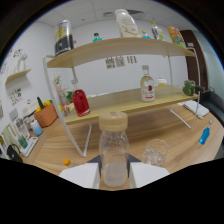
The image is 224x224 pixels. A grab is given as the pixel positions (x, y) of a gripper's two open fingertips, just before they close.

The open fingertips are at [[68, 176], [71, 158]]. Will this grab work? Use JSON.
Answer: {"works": true}

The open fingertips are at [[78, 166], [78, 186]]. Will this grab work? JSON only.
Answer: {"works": false, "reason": "finger_hits_object"}

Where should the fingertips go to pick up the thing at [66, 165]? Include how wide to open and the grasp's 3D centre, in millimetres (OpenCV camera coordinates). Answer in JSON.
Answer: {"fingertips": [[67, 171], [76, 162]], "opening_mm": 41, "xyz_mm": [-105, 143, 177]}

